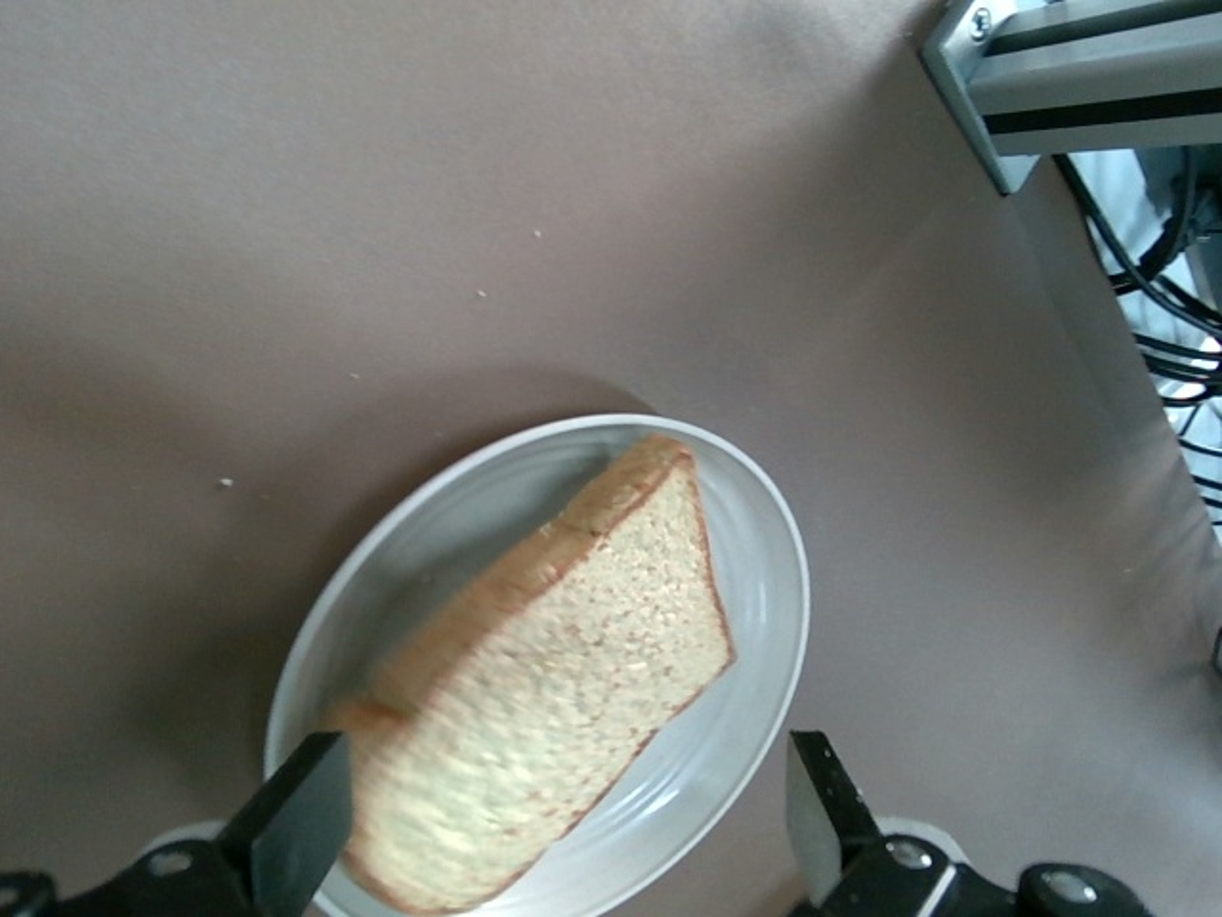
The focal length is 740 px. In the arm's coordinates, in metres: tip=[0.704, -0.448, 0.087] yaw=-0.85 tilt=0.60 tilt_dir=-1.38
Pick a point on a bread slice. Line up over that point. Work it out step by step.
Bread slice: pixel (503, 721)
Going straight down, the gripper lands at: (505, 658)
Error right in the image ≈ -0.003 m
Error up in the image ≈ -0.019 m
Image right, in the arm's axes = (cos(yaw), sin(yaw)) = (cos(-0.85), sin(-0.85)) = (0.660, -0.751)
Image up, in the arm's axes = (-sin(yaw), cos(yaw)) = (0.751, 0.660)
Move = error right · image right + error up · image up = -0.003 · (0.660, -0.751) + (-0.019) · (0.751, 0.660) = (-0.016, -0.010) m
Goal = tip + move = (0.704, -0.448) + (-0.016, -0.010) = (0.688, -0.458) m
Length of the move = √((-0.016)² + (-0.010)²) = 0.019 m
Already lined up (within 0.02 m)? 0.019 < 0.02, so yes
